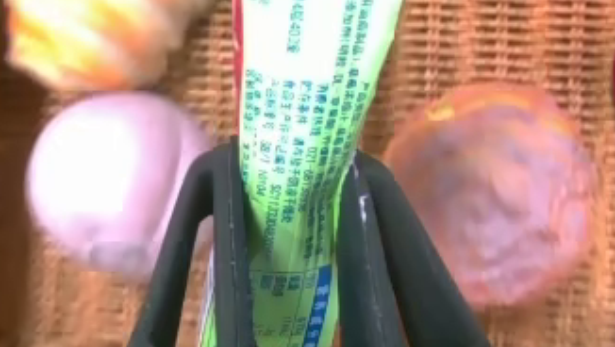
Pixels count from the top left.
Estimate depth: the point at (x=165, y=325). In inches, please. Use a full sentence.
The point at (x=165, y=325) lies at roughly 3.5 inches from the camera.
how far the point at (x=534, y=31) from the point at (x=389, y=189)
In inches, please. Use a full sentence.
The distance from the point at (x=534, y=31) to the point at (x=389, y=189) is 7.1 inches.
Say the depth of the point at (x=534, y=31). In inches, please. Use a full sentence.
The point at (x=534, y=31) sits 10.5 inches from the camera.
How far is the point at (x=165, y=325) to the point at (x=249, y=33)? In inches, please. Use a full sentence.
The direct distance between the point at (x=165, y=325) and the point at (x=249, y=33) works out to 1.9 inches.
So how far away from us is the point at (x=214, y=61) in this picture? In inches, please. Use a full sentence.
The point at (x=214, y=61) is at a depth of 9.8 inches.
hey which is further back, the point at (x=249, y=33) or the point at (x=448, y=65)
Use a full sentence.
Comparing the point at (x=448, y=65) and the point at (x=249, y=33), the more distant object is the point at (x=448, y=65).
